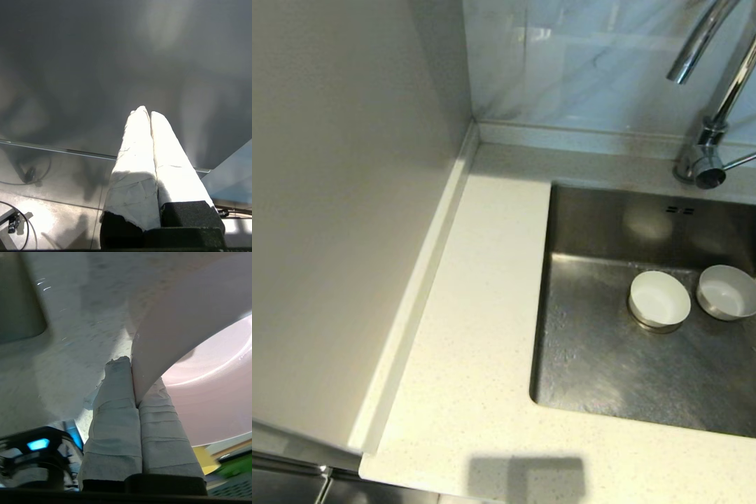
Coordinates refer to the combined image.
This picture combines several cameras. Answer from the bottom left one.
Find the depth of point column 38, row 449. about 35.5cm
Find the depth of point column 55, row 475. about 34.6cm
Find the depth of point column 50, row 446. about 35.9cm
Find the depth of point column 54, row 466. about 35.6cm
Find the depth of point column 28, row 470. about 33.8cm
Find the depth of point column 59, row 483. about 34.3cm
